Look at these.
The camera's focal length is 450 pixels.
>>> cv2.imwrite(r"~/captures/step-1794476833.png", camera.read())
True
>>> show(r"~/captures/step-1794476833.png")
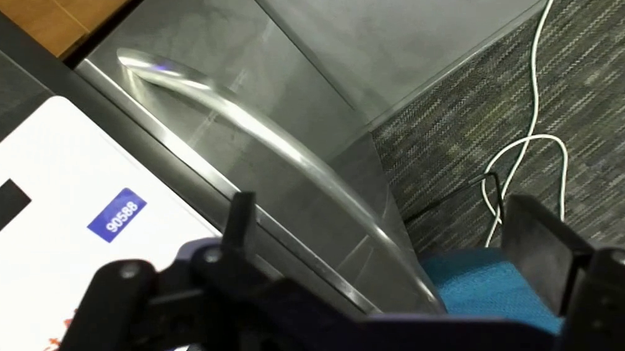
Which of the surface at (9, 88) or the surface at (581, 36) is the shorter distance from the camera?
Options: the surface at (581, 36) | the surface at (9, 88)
the surface at (9, 88)
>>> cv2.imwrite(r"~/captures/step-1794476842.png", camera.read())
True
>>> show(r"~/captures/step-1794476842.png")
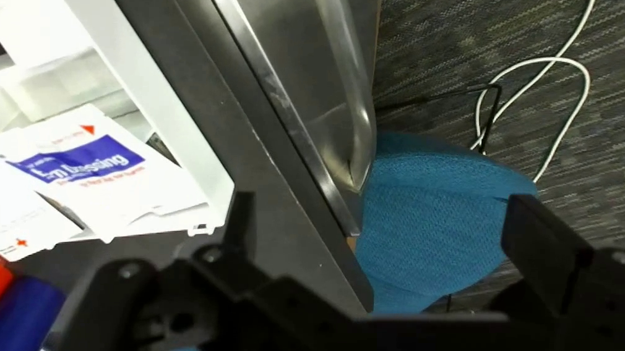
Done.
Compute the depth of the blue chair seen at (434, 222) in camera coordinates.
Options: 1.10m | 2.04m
1.10m
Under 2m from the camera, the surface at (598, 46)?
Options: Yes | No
Yes
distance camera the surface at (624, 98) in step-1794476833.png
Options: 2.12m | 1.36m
1.36m
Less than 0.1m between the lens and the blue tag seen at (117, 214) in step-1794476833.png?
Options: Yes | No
No
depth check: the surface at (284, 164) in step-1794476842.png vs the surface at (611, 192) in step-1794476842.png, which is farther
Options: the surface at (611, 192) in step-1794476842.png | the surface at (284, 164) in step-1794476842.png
the surface at (611, 192) in step-1794476842.png
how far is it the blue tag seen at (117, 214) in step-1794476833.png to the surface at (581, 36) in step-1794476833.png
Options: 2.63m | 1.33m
1.33m
